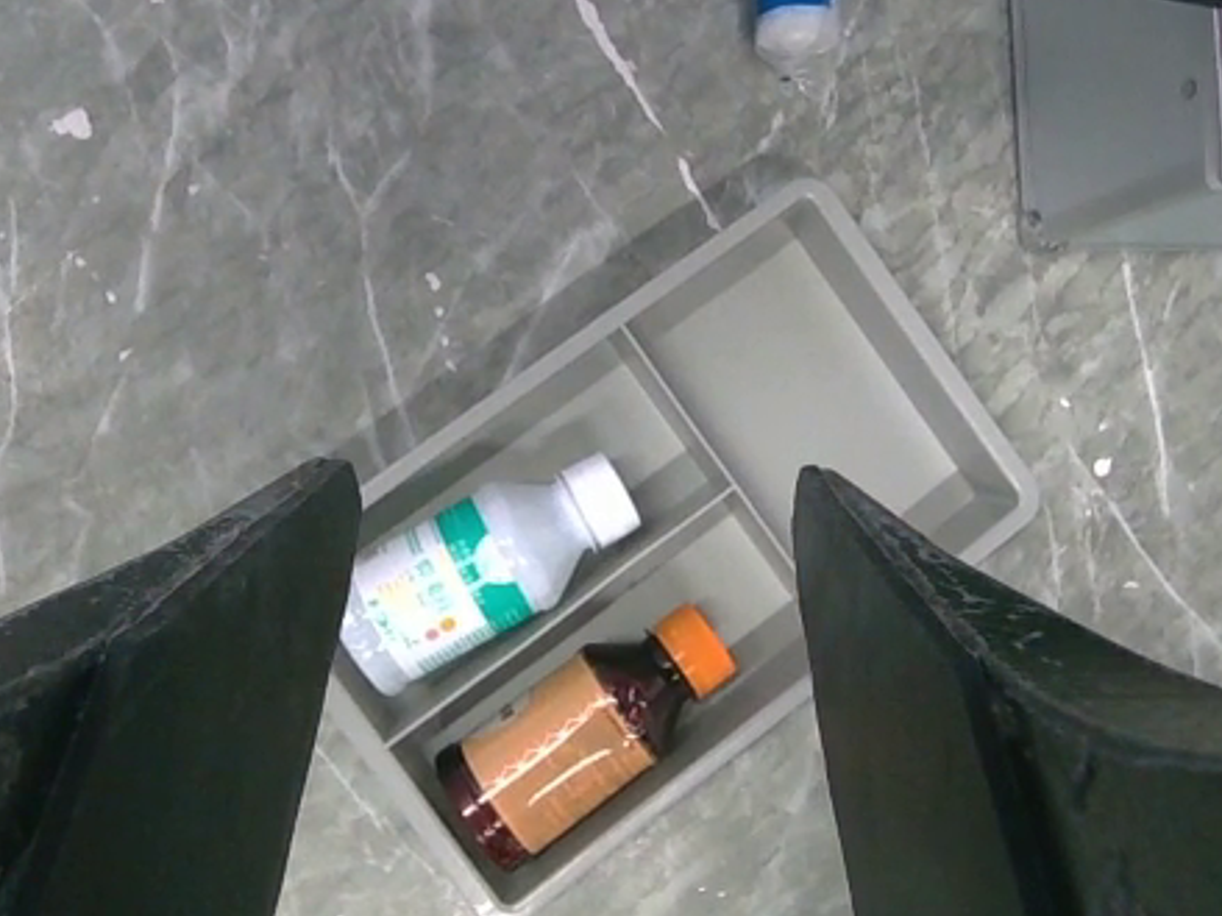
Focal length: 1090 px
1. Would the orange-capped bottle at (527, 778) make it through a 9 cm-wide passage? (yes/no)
Yes
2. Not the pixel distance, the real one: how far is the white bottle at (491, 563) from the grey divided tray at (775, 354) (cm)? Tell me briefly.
Approximately 13.4 cm.
